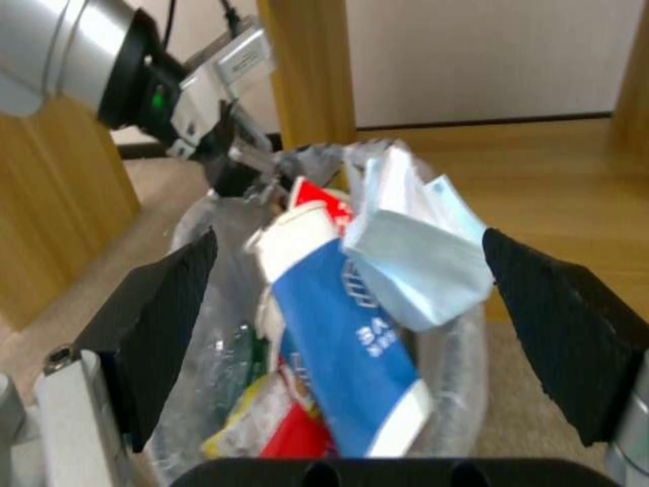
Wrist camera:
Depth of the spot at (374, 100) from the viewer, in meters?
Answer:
about 0.948 meters
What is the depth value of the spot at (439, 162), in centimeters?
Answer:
about 70.3 centimeters
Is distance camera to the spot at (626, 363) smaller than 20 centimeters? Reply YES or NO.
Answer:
YES
